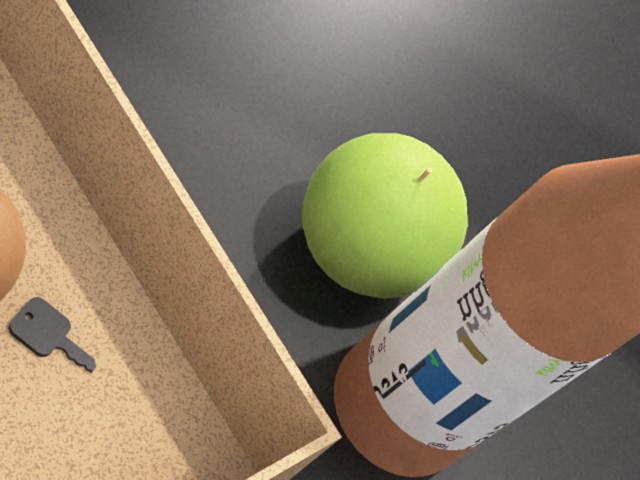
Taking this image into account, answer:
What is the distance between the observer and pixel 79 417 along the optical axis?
0.744m

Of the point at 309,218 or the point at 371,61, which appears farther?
the point at 371,61

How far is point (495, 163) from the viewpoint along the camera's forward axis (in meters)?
0.924

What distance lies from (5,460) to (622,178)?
29.6cm

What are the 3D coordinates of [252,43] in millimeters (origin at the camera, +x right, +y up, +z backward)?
(-37, 107, -889)

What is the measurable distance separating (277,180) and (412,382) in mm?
159

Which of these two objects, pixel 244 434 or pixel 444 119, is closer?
pixel 244 434

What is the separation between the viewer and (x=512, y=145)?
3.068ft

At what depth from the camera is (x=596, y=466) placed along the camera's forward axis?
33.78 inches

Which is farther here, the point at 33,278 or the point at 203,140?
the point at 203,140

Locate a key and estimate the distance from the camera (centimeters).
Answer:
(47, 332), 75.2 centimeters

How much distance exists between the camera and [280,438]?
0.742m

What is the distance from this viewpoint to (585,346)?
2.210 ft

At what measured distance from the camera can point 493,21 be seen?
974 mm

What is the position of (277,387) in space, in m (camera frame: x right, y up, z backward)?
(-0.019, -0.066, -0.728)

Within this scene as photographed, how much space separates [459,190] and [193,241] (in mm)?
148

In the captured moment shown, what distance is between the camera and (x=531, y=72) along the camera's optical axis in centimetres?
96.8

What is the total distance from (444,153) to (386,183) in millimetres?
131
